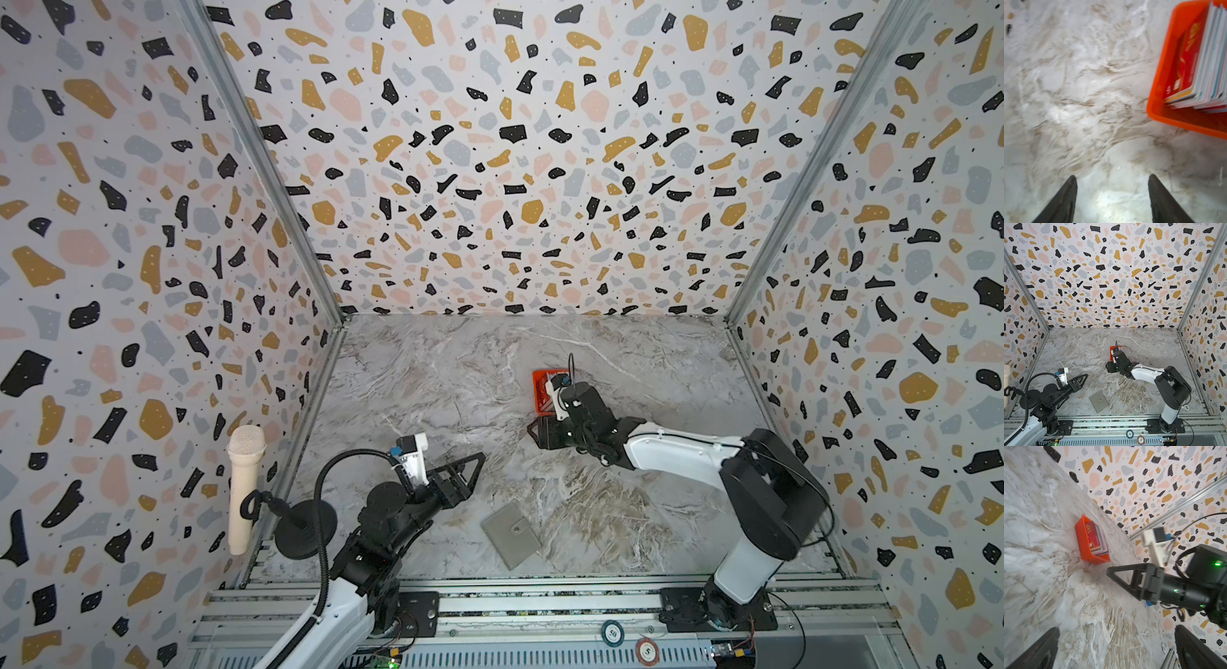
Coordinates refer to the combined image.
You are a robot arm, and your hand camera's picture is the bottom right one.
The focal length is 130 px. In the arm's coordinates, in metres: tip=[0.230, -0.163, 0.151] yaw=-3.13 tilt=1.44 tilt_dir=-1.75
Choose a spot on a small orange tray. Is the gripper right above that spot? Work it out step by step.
Small orange tray: pixel (1082, 546)
Where the gripper would land: (1014, 668)
Gap right in the picture: about 0.023 m
Gap up in the picture: about 0.249 m
Picture right, in the arm's axes = (cos(yaw), sin(yaw)) = (cos(-3.13), sin(-3.13)) = (-1.000, -0.012)
Picture up, in the arm's axes = (-sin(yaw), cos(yaw)) = (0.012, -1.000)
Move = gap right * picture right + gap up * picture up = 0.023 * (-1.000, -0.012) + 0.249 * (0.012, -1.000) = (-0.020, -0.249) m
Target = tip + move = (0.230, -0.163) + (-0.020, -0.249) = (0.210, -0.412) m
Distance to move = sqrt((-0.020)^2 + (-0.249)^2) = 0.250 m
Lined up (within 0.02 m)? 0.250 >= 0.02, so no
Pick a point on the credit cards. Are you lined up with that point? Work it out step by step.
Credit cards: pixel (1097, 538)
Where the gripper would land: (1014, 668)
Gap right in the picture: about 0.038 m
Gap up in the picture: about 0.277 m
Picture right, in the arm's axes = (cos(yaw), sin(yaw)) = (cos(-3.13), sin(-3.13)) = (-1.000, -0.012)
Picture up, in the arm's axes = (-sin(yaw), cos(yaw)) = (0.012, -1.000)
Move = gap right * picture right + gap up * picture up = 0.038 * (-1.000, -0.012) + 0.277 * (0.012, -1.000) = (-0.035, -0.277) m
Target = tip + move = (0.230, -0.163) + (-0.035, -0.277) = (0.195, -0.440) m
Distance to move = sqrt((-0.035)^2 + (-0.277)^2) = 0.279 m
Lined up (within 0.02 m)? 0.279 >= 0.02, so no
